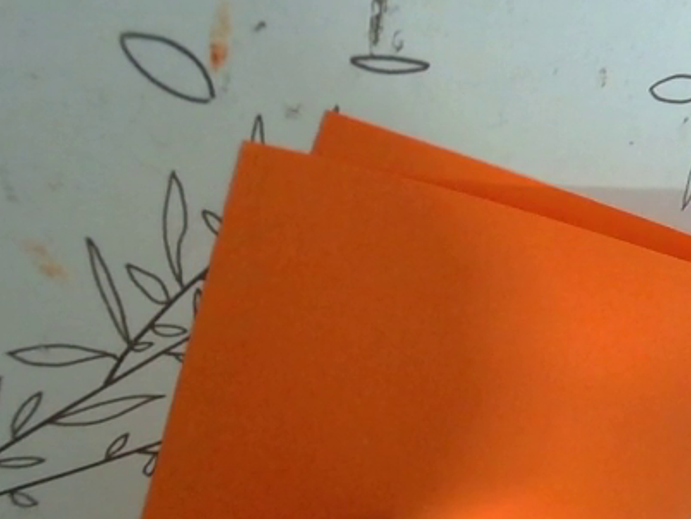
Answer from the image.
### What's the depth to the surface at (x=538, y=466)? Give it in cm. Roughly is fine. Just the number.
9

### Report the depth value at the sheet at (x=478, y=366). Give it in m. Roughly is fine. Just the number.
0.08

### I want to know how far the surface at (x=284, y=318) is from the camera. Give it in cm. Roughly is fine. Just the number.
6

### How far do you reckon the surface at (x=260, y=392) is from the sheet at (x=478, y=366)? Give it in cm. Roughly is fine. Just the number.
3

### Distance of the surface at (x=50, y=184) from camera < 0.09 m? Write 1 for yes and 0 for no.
1

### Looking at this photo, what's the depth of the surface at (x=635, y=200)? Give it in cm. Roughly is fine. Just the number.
9

